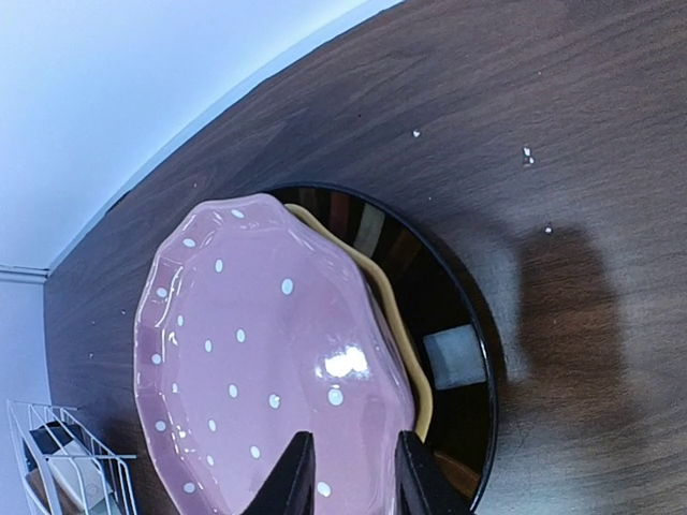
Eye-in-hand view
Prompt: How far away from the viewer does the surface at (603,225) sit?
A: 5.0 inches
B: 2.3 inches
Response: A: 5.0 inches

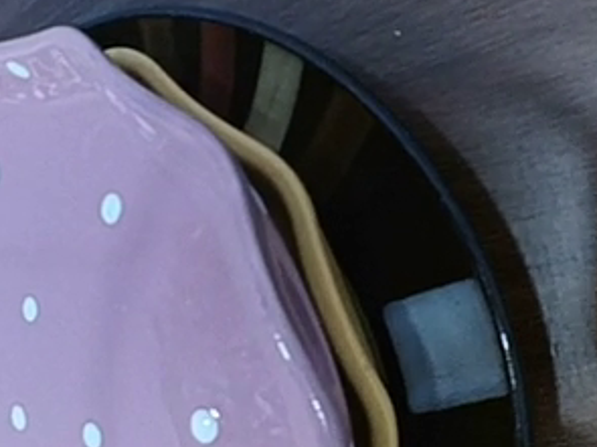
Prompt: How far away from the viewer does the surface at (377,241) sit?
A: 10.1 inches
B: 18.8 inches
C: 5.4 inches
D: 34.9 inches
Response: C: 5.4 inches

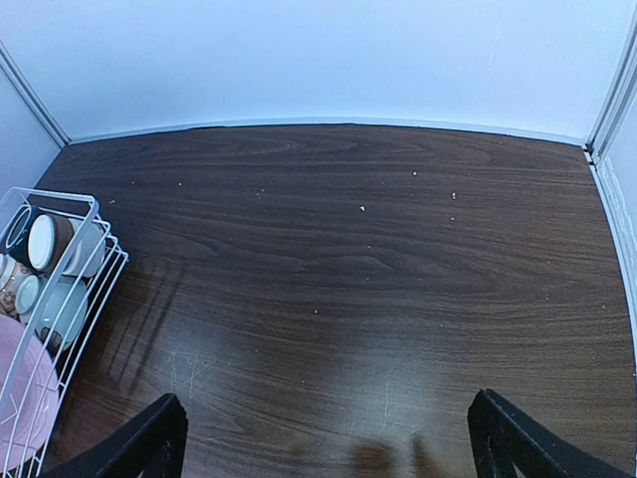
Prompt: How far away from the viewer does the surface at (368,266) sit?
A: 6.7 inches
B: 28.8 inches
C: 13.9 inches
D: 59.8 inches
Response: C: 13.9 inches

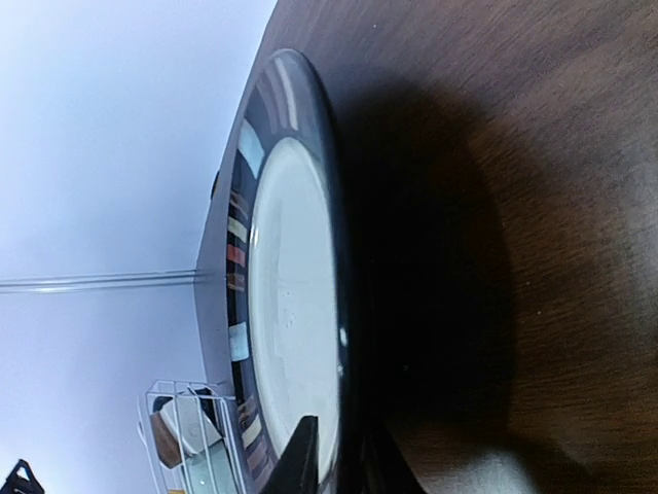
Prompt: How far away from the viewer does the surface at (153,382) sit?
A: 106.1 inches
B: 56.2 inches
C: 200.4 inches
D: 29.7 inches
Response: D: 29.7 inches

